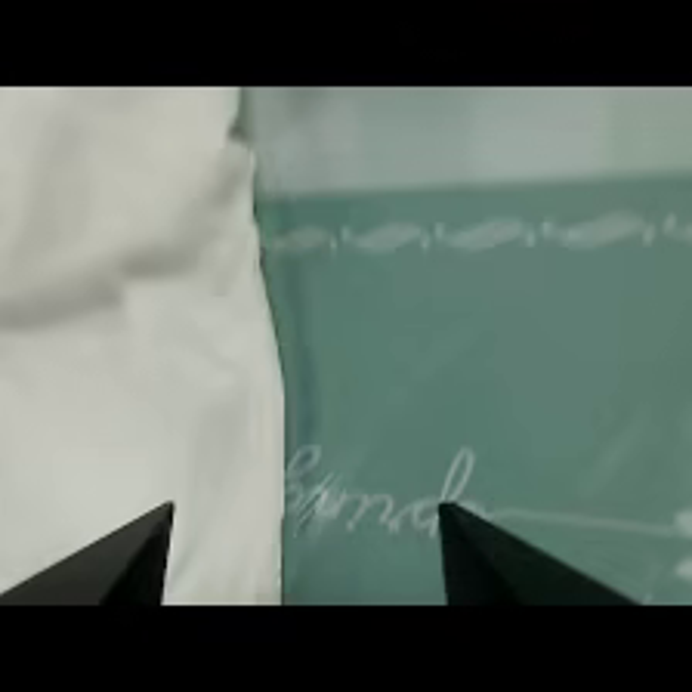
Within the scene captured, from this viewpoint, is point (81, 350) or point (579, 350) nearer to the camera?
point (579, 350)

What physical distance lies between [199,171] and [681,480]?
211 mm

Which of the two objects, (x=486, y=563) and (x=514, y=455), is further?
(x=514, y=455)

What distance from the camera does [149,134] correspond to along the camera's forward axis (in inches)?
11.17

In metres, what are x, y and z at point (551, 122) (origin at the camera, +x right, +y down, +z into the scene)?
(0.079, -0.083, 0.224)

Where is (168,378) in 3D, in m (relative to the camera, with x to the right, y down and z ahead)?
(-0.062, -0.003, 0.330)

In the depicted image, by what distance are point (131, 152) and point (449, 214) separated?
134 millimetres

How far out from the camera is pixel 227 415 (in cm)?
32.3

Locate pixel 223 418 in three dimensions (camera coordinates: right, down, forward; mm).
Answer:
(-35, 16, 324)

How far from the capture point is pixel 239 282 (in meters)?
0.295

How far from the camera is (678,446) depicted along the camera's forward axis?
0.799ft

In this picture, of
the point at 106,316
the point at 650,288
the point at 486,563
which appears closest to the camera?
the point at 486,563

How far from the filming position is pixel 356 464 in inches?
11.96

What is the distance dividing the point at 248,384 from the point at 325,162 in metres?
0.101

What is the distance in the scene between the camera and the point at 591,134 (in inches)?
8.68

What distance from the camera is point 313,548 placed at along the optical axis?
1.087 ft

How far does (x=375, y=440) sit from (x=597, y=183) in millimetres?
128

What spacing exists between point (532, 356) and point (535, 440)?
0.033 metres

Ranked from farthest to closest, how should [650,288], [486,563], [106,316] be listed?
1. [106,316]
2. [650,288]
3. [486,563]

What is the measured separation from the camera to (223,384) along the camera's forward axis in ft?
1.038

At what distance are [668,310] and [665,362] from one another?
0.71 inches

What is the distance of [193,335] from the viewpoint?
31.4 cm

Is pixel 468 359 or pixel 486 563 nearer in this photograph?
pixel 486 563
